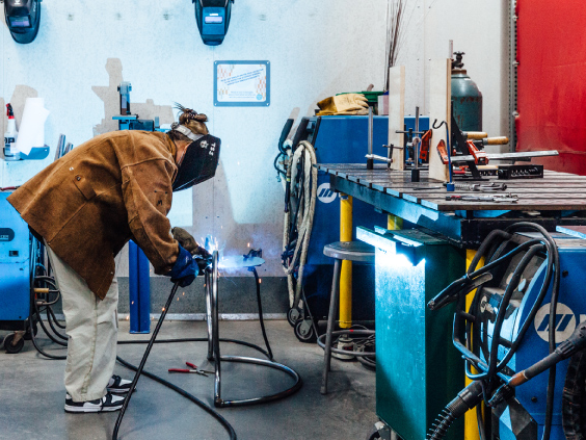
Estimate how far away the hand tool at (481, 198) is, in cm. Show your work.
Edge pixels: (445, 197), (518, 198)
Real size across the view ≈ 20.6 cm
Apparent size = √((518 - 445)² + (198 - 197)²) = 73 px
Focal length ≈ 730 px
Depth = focal length · real size / apparent size = 730 · 20.6 / 73 = 206.0 cm
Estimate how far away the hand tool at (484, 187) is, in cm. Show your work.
Edge pixels: (455, 187), (507, 186)
Real size across the view ≈ 17.7 cm
Apparent size = √((507 - 455)² + (187 - 186)²) = 52 px
Depth = focal length · real size / apparent size = 730 · 17.7 / 52 = 248.5 cm
